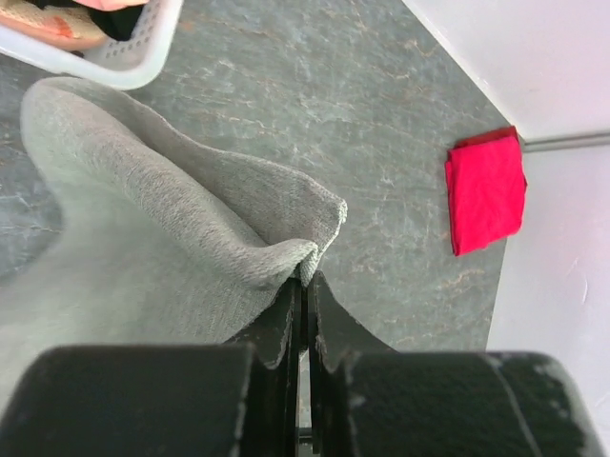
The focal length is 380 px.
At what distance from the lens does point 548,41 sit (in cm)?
64.6

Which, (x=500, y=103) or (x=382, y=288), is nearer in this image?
(x=382, y=288)

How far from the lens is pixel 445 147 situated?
726mm

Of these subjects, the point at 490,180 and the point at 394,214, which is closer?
the point at 394,214

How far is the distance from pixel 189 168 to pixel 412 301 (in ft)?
1.903

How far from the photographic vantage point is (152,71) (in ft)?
0.955

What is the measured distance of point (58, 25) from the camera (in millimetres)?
287

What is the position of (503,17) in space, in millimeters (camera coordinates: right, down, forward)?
(326, -358, 622)

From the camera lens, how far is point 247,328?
0.088 metres

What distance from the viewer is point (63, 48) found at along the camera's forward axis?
0.295 meters

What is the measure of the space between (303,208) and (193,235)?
0.046 metres

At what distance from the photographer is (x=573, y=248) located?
2.726 ft

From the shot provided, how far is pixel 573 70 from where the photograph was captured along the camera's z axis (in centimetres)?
69.6

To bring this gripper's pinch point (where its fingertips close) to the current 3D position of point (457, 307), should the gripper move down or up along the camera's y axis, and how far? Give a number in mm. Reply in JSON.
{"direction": "down", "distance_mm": 144}

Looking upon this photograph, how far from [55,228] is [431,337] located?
25.50 inches

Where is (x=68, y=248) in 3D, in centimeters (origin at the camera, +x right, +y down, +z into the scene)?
(-21.0, 1.5, 32.1)

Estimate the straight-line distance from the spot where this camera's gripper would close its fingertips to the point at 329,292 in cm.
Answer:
3.3

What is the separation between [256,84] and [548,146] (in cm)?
81.5

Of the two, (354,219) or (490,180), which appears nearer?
(354,219)

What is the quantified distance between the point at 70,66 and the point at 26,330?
210mm

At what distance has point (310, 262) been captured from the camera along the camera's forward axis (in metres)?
0.138

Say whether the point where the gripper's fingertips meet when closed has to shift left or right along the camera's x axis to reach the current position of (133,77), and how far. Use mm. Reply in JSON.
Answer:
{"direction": "left", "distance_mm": 133}

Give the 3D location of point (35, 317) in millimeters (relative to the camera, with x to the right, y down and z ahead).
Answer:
(-225, 72, 303)

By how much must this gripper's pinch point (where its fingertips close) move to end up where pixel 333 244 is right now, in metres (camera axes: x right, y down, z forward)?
(0.036, 0.002, 0.407)

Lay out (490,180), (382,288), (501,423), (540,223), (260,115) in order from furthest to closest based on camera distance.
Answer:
(540,223)
(490,180)
(382,288)
(260,115)
(501,423)

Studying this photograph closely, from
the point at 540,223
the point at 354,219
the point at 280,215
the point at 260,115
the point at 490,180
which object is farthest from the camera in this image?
the point at 540,223

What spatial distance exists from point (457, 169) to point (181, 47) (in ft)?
1.747
